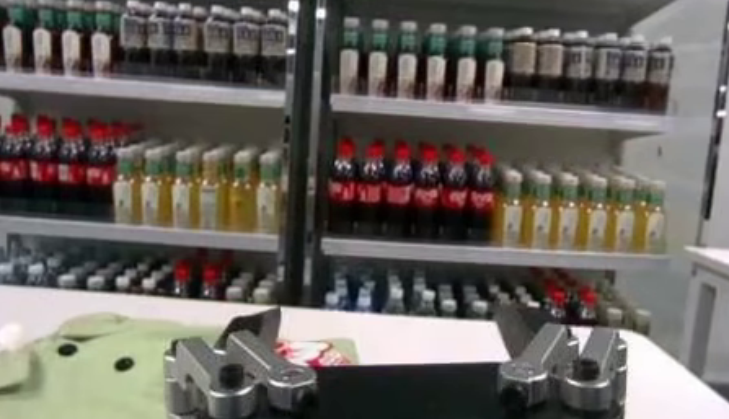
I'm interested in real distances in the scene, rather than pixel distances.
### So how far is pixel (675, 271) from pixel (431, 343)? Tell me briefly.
1.02 m

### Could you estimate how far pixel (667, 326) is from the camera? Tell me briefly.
Roughly 1.52 m.

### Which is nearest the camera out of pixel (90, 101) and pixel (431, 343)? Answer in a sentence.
Pixel (431, 343) is nearer.

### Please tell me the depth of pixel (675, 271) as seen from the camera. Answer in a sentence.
The depth is 1.31 m.

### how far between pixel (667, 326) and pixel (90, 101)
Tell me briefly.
Estimated: 1.81 m.

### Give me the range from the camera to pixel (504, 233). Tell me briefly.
Maybe 1.36 m.

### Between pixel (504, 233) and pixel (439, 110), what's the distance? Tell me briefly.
~0.35 m

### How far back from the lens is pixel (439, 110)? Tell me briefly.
Estimated at 1.33 m.

